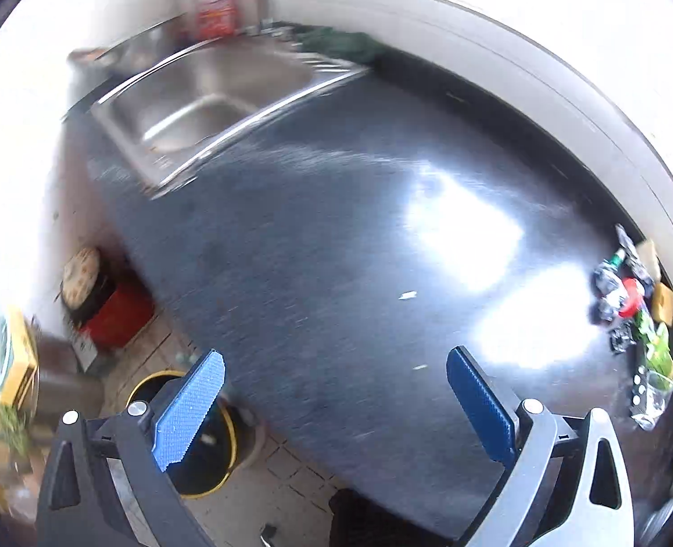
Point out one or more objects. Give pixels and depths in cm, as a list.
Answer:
- red box [116, 318]: 74.5 cm
- steel sink [206, 98]: 55.8 cm
- dark countertop [331, 250]: 22.8 cm

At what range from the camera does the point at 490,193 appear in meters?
0.276

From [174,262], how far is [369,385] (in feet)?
0.628

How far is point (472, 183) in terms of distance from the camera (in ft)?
0.916

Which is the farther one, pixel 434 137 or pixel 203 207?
pixel 434 137

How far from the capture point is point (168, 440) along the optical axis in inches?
2.35

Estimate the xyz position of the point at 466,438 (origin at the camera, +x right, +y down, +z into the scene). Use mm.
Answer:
(103, 129, 171)

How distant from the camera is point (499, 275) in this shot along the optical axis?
232mm

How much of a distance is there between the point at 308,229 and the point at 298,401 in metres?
0.139

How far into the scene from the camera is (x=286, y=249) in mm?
225

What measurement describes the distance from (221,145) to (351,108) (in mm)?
175

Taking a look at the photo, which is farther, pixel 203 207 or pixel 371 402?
pixel 203 207

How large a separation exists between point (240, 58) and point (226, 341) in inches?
23.65

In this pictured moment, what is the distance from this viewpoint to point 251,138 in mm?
282

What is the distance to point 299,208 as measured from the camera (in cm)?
24.4

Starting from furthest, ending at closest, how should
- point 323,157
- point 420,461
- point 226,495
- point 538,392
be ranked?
point 226,495 → point 323,157 → point 538,392 → point 420,461

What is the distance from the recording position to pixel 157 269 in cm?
21.0

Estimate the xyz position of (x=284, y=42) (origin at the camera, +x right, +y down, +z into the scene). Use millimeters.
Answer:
(-98, -445, 385)
